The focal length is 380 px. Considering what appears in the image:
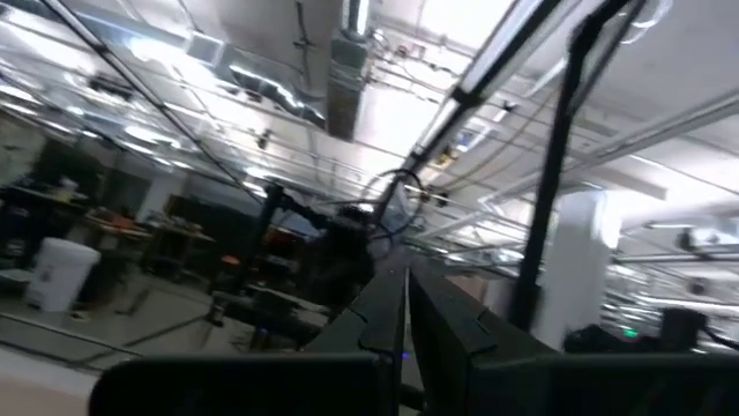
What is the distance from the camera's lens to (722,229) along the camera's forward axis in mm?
3853

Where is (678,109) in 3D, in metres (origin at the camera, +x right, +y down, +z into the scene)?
(2.247, -0.753, 2.721)

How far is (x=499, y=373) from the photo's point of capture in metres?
0.048

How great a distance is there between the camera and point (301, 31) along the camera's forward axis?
3.245 m

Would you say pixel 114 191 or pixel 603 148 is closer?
pixel 603 148

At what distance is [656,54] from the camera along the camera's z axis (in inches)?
96.72

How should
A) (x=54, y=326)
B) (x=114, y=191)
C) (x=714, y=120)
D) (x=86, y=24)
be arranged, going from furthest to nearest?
(x=114, y=191), (x=86, y=24), (x=54, y=326), (x=714, y=120)

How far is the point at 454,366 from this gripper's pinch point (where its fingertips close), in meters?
0.045

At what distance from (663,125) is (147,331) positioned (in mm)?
4880

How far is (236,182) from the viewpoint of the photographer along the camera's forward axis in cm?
541.3

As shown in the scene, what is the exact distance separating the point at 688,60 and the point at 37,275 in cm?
543.1

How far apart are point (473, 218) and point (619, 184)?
192.4cm

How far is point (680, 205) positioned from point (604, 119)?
5.586ft

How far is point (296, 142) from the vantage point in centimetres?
528.6

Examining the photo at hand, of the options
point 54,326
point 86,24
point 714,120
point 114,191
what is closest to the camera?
point 714,120

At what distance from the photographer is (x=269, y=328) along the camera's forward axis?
3.828ft

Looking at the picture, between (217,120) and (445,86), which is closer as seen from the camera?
(445,86)

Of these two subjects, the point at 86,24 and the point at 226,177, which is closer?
the point at 86,24

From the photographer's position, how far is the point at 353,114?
149.36 inches

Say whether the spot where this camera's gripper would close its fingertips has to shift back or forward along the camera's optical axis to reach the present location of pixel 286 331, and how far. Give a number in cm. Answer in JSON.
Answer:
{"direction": "forward", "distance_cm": 105.1}

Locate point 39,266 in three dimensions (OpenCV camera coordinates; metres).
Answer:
(-3.036, 0.498, 3.377)

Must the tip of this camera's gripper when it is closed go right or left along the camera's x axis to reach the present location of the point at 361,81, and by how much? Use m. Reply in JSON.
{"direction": "left", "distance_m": 0.103}

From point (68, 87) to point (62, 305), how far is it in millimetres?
3198

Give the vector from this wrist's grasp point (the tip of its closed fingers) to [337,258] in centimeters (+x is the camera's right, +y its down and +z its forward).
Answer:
(-5.6, 4.2, 38.7)

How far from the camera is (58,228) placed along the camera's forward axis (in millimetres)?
3863

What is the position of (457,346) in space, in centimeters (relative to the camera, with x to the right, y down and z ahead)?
(1.4, 2.3, 6.3)

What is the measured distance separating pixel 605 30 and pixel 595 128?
2850 mm
